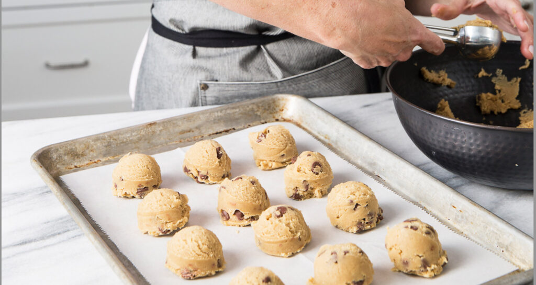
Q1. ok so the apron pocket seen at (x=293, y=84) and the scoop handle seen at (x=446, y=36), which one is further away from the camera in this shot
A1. The apron pocket

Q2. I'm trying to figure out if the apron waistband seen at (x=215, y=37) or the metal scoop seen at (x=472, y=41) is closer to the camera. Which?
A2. The metal scoop

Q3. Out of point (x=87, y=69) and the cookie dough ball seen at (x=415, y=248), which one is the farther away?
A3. Point (x=87, y=69)

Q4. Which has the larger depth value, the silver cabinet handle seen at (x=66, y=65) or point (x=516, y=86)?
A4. The silver cabinet handle seen at (x=66, y=65)

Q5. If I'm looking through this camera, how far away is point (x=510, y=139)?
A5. 78.8 cm

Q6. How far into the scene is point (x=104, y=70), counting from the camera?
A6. 172.3 cm

